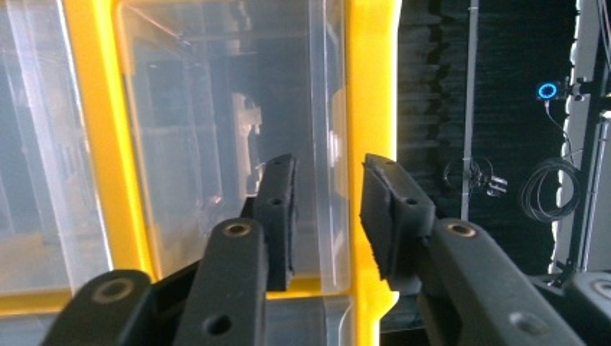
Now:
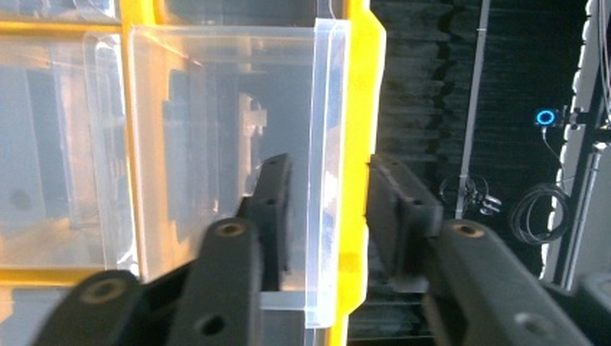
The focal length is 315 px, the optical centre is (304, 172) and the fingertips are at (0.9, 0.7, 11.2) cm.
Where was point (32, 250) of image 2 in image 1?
[2, 273]
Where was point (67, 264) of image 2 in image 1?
[42, 286]
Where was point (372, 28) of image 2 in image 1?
out of view
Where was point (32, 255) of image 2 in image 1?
[2, 280]
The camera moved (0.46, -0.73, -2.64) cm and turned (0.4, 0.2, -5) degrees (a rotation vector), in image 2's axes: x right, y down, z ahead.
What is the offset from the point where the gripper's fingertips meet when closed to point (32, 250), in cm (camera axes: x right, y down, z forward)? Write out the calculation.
In image 1: (2, 273)
Lens distortion: small
Without the rotation = (2, 273) rotated by (-0.4, -0.2, 5) degrees = (-9, 249)
Disparity in x = -9 - 32 = -41 px
Pixels from centre = -9 - 304 = -313 px
Depth = (focal length * move right - pixels from centre * move ahead) / disparity = (315 * 0.46 - (-313) * (-2.64)) / (-41) = (144.9 - 826.32) / (-41) = -681.42 / (-41) = 16.6 cm
Right of the camera ≈ -14.5 cm
Down from the camera ≈ 4.1 cm
From the fingertips = (right, down, depth) - fingertips = (-14.5, 4.1, 16.6) - (0.9, 0.7, 11.2) = (-15.4, 3.4, 5.4) cm
Is that point where the fingertips would close? no
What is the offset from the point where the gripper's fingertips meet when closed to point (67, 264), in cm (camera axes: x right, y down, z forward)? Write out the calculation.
In image 1: (42, 286)
Lens distortion: small
Without the rotation = (42, 286) rotated by (-0.4, -0.2, 5) degrees = (30, 265)
Disparity in x = 30 - 67 = -37 px
Pixels from centre = 30 - 304 = -274 px
Depth = (focal length * move right - pixels from centre * move ahead) / disparity = (315 * 0.46 - (-274) * (-2.64)) / (-37) = (144.9 - 723.36) / (-37) = -578.46 / (-37) = 15.6 cm
Right of the camera ≈ -11.9 cm
Down from the camera ≈ 4.6 cm
From the fingertips = (right, down, depth) - fingertips = (-11.9, 4.6, 15.6) - (0.9, 0.7, 11.2) = (-12.8, 3.9, 4.4) cm
Is that point where the fingertips would close? no
